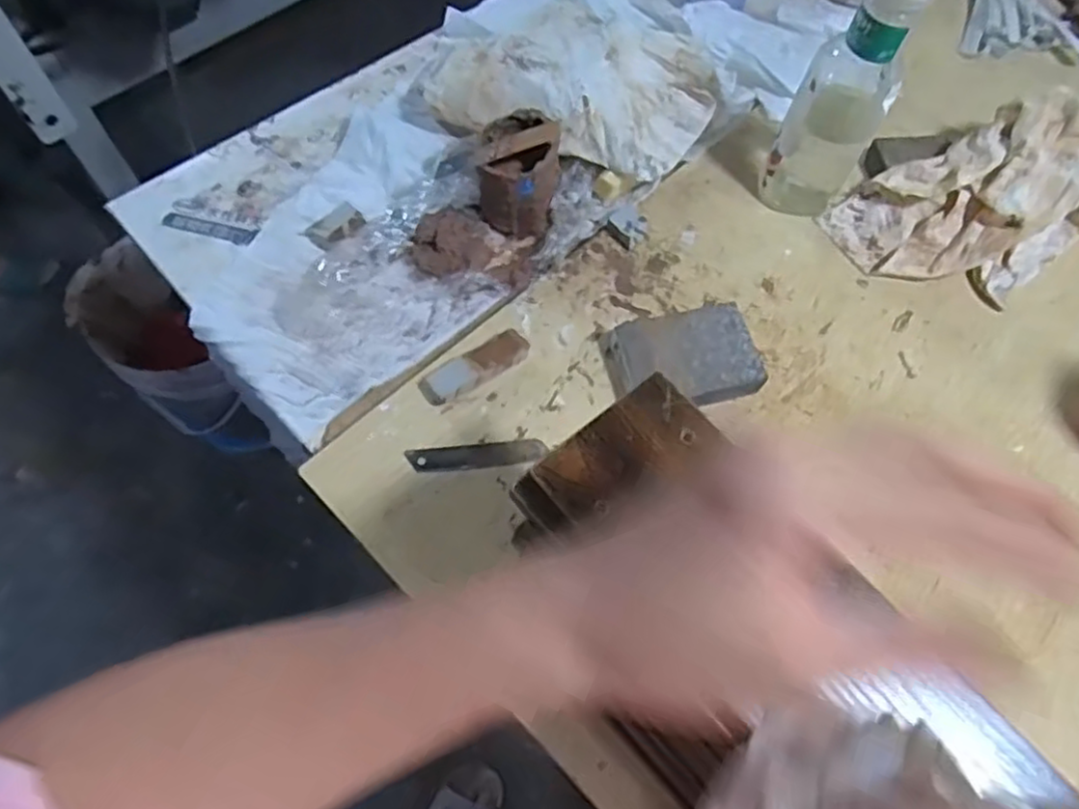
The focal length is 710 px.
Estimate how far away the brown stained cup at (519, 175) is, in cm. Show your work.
Edges: (521, 112), (521, 239)
Physical span ≈ 10.2 cm
Span in pixels = 239 − 112 = 127 px
Distance from the camera = focal length × physical span ÷ span in pixels = 710 × 10.2 ÷ 127 = 57.0 cm
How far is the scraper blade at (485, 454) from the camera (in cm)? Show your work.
Edges: (409, 463), (548, 449)
Physical span ≈ 9.9 cm
Span in pixels = √((548 − 409)² + (463 − 449)²) = 140 px
Distance from the camera = focal length × physical span ÷ span in pixels = 710 × 9.9 ÷ 140 = 50.2 cm
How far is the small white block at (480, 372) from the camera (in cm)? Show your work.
Edges: (423, 395), (526, 339)
Physical span ≈ 8.7 cm
Span in pixels = √((526 − 423)² + (395 − 339)²) = 117 px
Distance from the camera = focal length × physical span ÷ span in pixels = 710 × 8.7 ÷ 117 = 52.8 cm
